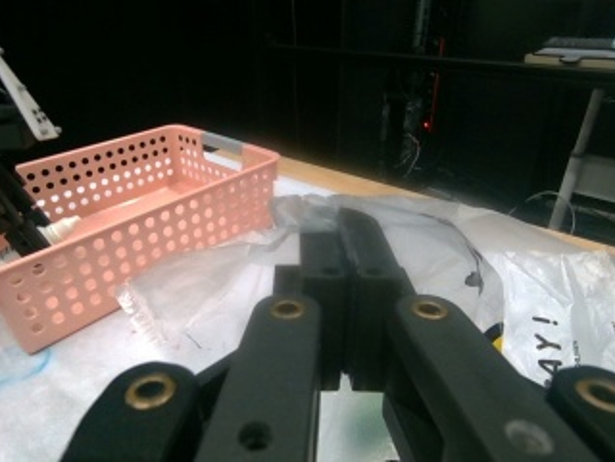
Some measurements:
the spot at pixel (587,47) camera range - 45.5 inches.
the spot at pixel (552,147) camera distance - 62.4 inches.
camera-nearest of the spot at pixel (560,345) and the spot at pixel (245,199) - The spot at pixel (560,345).
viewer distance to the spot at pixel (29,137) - 13.3 inches.
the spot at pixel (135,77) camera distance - 46.5 inches.
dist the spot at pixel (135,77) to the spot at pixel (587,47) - 49.8 inches.
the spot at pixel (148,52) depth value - 46.9 inches.
